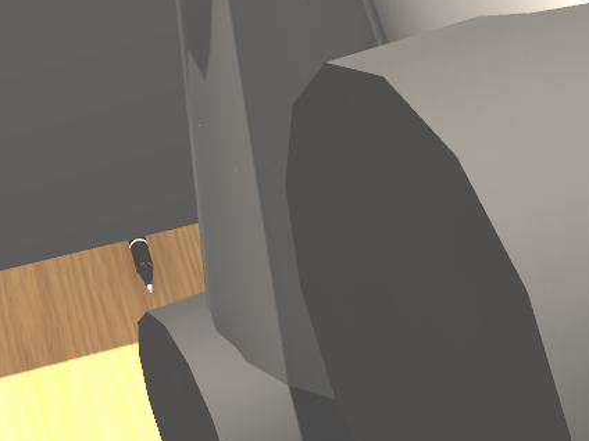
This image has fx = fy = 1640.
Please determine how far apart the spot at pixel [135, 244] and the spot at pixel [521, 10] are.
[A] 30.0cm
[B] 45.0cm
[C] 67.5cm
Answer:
[C]
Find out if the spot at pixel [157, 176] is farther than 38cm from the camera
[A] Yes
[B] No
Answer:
[A]
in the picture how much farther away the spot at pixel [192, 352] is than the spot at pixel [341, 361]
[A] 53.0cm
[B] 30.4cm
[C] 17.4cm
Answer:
[B]
